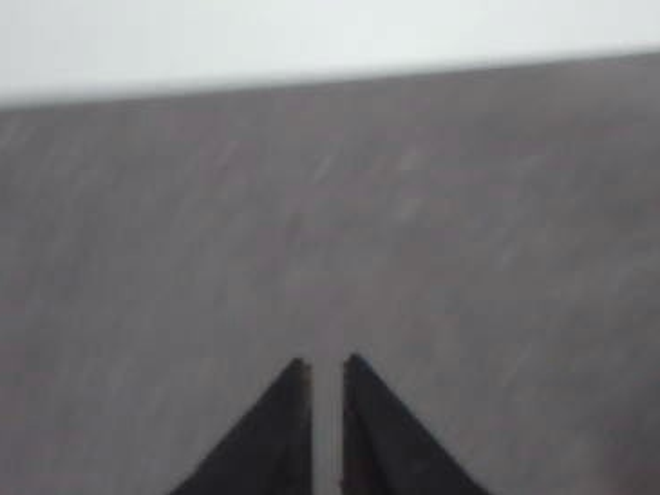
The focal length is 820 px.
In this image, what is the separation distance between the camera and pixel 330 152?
59.8 centimetres

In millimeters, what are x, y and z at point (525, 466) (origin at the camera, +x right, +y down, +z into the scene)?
(78, 87, 336)

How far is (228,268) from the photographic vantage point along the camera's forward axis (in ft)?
1.533

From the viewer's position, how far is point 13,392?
38.1cm

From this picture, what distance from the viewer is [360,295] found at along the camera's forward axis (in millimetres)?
441

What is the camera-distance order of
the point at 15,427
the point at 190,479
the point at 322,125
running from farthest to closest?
the point at 322,125 > the point at 15,427 > the point at 190,479

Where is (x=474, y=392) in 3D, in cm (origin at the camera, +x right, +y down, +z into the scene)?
(6.5, 6.5, 37.3)

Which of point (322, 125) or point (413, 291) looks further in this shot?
point (322, 125)

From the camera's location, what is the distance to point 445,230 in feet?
1.635

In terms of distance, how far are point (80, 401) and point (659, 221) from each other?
1.139 feet

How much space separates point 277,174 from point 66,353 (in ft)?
0.703

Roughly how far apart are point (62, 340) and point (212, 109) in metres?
0.312

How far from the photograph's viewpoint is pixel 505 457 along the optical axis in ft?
1.116

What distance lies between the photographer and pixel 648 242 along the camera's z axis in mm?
481

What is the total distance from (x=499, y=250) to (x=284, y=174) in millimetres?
168

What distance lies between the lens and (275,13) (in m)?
0.714

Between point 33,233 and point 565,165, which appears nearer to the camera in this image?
point 33,233

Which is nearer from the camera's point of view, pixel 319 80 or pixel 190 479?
pixel 190 479

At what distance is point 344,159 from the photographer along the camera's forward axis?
1.918 ft

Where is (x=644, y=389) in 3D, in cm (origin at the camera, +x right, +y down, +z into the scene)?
(14.0, 6.3, 37.3)

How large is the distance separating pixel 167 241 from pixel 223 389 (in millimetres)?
143

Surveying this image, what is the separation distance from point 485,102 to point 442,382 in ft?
1.168

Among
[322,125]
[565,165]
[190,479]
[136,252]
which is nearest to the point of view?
[190,479]
